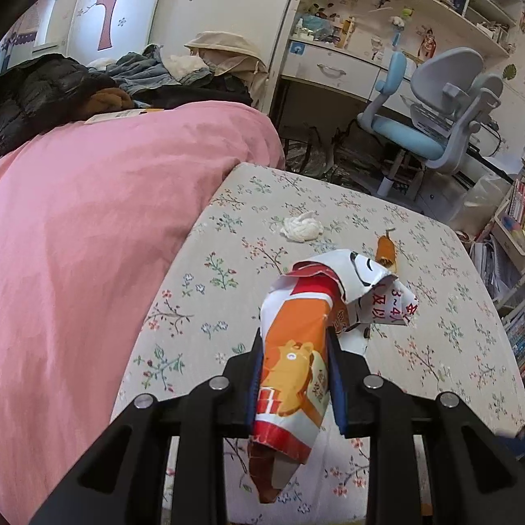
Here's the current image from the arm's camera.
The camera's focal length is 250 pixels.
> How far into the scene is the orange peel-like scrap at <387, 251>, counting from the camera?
That's 13.0 inches.
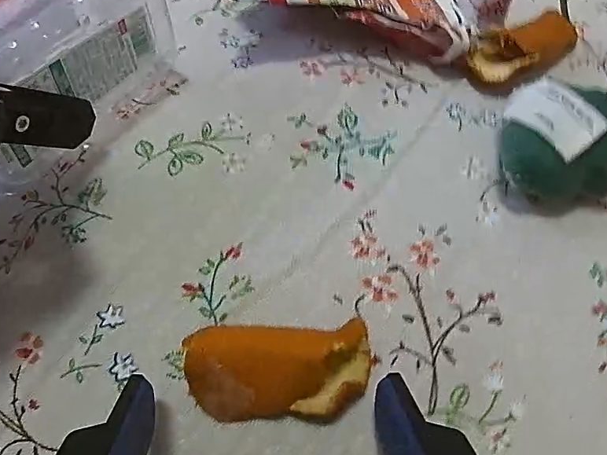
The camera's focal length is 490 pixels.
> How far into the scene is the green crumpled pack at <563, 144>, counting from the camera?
That's 5.5 inches.
